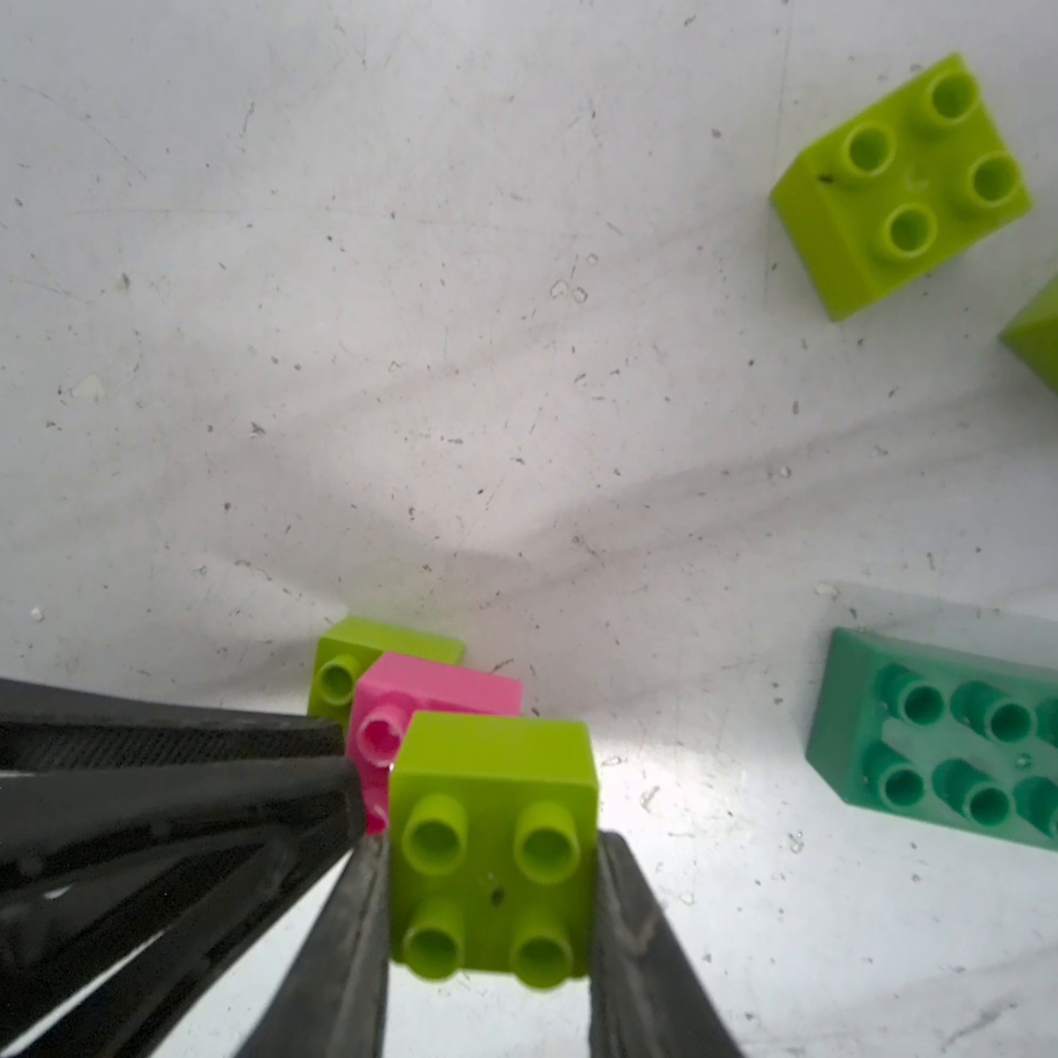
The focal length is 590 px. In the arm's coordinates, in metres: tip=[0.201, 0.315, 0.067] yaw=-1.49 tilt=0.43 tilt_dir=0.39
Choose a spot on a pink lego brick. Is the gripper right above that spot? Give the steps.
Pink lego brick: at (407, 685)
Going straight down, the gripper lands at: (502, 865)
Error right in the image ≈ -0.021 m
Error up in the image ≈ 0.021 m
Image right, in the arm's axes = (cos(yaw), sin(yaw)) = (cos(-1.49), sin(-1.49)) = (0.081, -0.997)
Image up, in the arm's axes = (-sin(yaw), cos(yaw)) = (0.997, 0.081)
Move = error right × image right + error up × image up = -0.021 × (0.081, -0.997) + 0.021 × (0.997, 0.081) = (0.019, 0.023) m
New position = tip + move = (0.201, 0.315) + (0.019, 0.023) = (0.220, 0.338) m
Distance to move = √(0.019² + 0.023²) = 0.030 m
Lined up (within 0.02 m)? 0.030 ≥ 0.02, so no
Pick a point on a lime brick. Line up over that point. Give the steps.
Lime brick: at (495, 784)
Going straight down, the gripper lands at: (502, 865)
Error right in the image ≈ 0.000 m
Error up in the image ≈ 0.016 m
Image right, in the arm's axes = (cos(yaw), sin(yaw)) = (cos(-1.49), sin(-1.49)) = (0.081, -0.997)
Image up, in the arm's axes = (-sin(yaw), cos(yaw)) = (0.997, 0.081)
Move = error right × image right + error up × image up = 0.000 × (0.081, -0.997) + 0.016 × (0.997, 0.081) = (0.016, 0.001) m
New position = tip + move = (0.201, 0.315) + (0.016, 0.001) = (0.217, 0.316) m
Distance to move = √(0.016² + 0.001²) = 0.016 m
Lined up before moving (within 0.02 m)? 0.016 < 0.02, so yes
